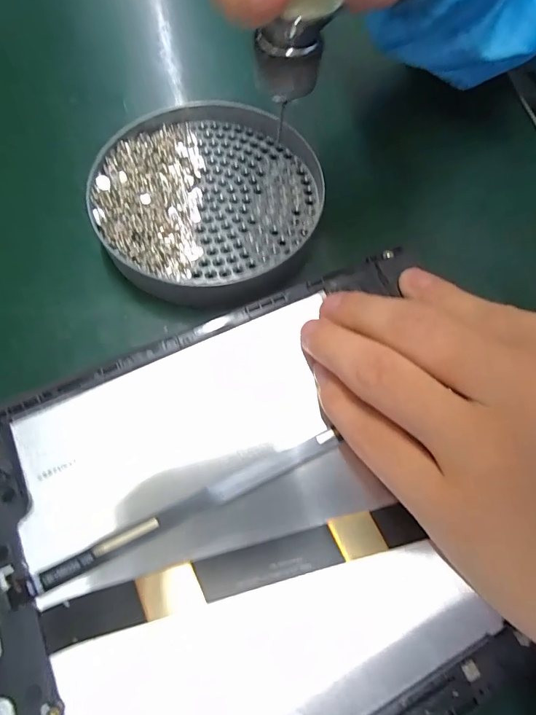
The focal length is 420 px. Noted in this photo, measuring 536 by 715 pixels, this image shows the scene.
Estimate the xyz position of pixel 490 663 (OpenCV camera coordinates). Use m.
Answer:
(0.068, 0.093, 0.132)

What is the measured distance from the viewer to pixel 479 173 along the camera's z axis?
24.8cm

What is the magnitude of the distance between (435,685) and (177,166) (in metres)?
0.24

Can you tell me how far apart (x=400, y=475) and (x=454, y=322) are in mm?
50

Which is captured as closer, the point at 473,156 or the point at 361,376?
the point at 361,376

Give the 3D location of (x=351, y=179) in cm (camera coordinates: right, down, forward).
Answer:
(4.9, -10.5, 24.6)

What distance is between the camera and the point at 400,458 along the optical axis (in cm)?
13.1

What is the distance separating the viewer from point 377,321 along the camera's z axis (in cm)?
14.0

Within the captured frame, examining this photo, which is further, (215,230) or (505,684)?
(215,230)

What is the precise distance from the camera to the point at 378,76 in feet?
0.78

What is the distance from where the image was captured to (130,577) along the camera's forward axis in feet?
0.45

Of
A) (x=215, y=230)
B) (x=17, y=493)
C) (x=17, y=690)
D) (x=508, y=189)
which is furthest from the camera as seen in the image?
(x=508, y=189)

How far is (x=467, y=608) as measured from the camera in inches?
5.89

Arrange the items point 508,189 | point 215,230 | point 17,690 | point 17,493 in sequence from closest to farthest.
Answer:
1. point 17,690
2. point 17,493
3. point 215,230
4. point 508,189

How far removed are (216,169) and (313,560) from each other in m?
0.19

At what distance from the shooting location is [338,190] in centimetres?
24.4

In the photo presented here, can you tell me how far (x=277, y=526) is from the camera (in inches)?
5.57

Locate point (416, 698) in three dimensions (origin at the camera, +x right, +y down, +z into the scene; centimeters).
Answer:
(4.4, 10.0, 12.7)

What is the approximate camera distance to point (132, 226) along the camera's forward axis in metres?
0.20

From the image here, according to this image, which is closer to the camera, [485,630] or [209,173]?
[485,630]

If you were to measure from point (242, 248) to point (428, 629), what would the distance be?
0.557 feet
